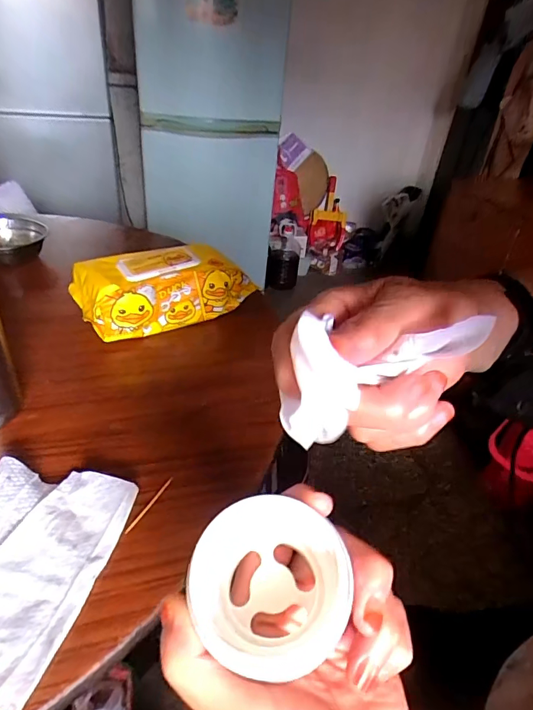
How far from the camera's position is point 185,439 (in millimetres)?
402

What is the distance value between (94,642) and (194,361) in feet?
0.967

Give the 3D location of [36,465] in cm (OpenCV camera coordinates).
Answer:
(-19.3, 9.3, 36.7)

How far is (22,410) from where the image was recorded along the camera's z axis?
0.408 m

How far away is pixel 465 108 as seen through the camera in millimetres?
1826

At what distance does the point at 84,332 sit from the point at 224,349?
167mm

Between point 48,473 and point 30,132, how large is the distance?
6.501 feet

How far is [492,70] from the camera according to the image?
1.782 m

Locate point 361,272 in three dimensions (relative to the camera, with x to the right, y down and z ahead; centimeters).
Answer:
(55.7, -48.7, 256.0)

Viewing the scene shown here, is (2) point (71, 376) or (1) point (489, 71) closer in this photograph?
(2) point (71, 376)

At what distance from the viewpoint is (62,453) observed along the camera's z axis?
0.375 m

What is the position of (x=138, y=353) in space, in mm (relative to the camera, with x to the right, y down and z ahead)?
(-147, -2, 501)

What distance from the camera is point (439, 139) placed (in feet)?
7.164

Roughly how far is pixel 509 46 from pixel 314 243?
1.194 m

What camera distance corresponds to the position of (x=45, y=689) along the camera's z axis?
0.790ft

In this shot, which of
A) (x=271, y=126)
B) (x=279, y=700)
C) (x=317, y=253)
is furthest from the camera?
(x=317, y=253)

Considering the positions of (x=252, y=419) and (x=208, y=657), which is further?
(x=252, y=419)

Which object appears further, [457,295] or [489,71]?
[489,71]

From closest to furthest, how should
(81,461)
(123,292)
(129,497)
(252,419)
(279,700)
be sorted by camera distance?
1. (279,700)
2. (129,497)
3. (81,461)
4. (252,419)
5. (123,292)

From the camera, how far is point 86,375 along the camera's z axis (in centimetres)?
45.8

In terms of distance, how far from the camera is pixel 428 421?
21.2cm

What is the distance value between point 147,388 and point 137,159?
6.287ft

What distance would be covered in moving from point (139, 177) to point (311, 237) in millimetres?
975
